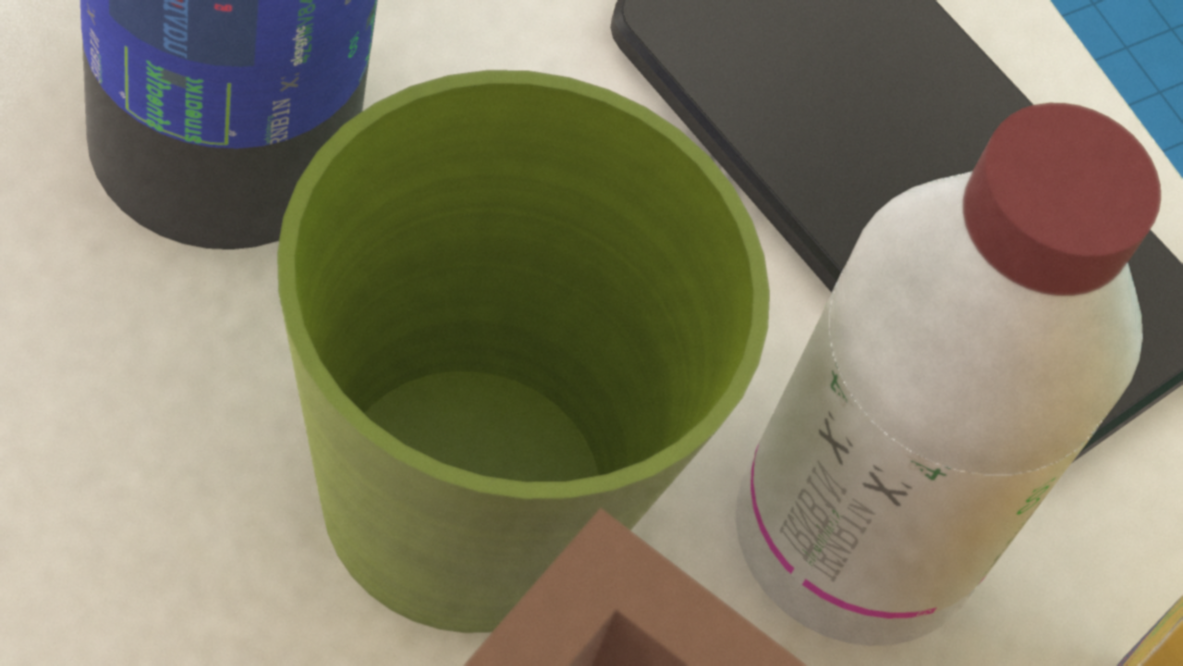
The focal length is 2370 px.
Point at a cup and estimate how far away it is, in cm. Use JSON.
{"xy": [508, 328], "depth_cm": 49.5}
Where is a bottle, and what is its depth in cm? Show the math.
Pixel: (952, 379)
Endpoints: (837, 283), (1074, 458)
Span in pixels = √((1074 - 837)² + (458 - 283)²) = 295 px
Real span ≈ 5.3 cm
Depth = focal length · real span / span in pixels = 2370 · 5.3 / 295 = 42.6 cm
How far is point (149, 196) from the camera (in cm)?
50.4
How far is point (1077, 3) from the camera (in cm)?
152.2
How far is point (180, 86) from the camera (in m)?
0.465
